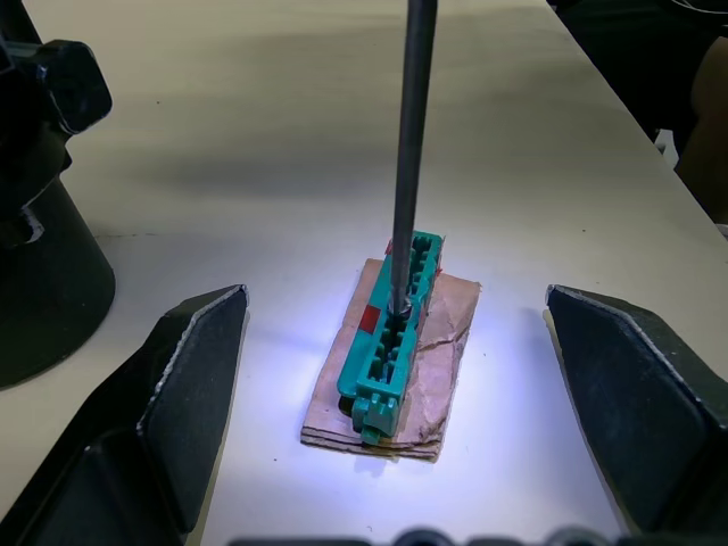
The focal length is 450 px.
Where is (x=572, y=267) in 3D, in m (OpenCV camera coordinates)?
(0.056, -0.001, 0.119)

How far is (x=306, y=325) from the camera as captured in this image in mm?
110

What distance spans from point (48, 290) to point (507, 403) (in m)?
0.10

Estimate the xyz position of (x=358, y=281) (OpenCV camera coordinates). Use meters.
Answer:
(-0.001, 0.002, 0.116)

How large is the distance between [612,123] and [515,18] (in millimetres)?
132

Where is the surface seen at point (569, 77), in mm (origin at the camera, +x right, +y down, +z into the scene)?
(95, -90, 205)

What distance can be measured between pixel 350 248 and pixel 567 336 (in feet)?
0.20

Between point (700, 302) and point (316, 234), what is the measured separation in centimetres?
10.1

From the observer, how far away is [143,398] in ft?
0.20

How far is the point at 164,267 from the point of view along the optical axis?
0.12 m

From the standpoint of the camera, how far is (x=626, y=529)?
7.4cm

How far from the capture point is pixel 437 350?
10.2 centimetres

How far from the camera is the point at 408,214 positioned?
2.69 inches

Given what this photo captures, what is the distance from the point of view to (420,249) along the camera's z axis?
0.11m

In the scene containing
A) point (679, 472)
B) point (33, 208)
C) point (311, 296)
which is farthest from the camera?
point (311, 296)

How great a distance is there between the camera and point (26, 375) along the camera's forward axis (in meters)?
0.10

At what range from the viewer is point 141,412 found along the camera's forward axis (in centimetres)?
5.9

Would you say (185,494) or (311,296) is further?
(311,296)

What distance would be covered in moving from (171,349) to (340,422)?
3.7 centimetres

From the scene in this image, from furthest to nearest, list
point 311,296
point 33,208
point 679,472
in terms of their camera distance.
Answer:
point 311,296 → point 33,208 → point 679,472

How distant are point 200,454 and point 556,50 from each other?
0.25m

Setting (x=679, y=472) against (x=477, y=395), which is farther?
(x=477, y=395)

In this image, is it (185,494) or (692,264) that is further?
(692,264)
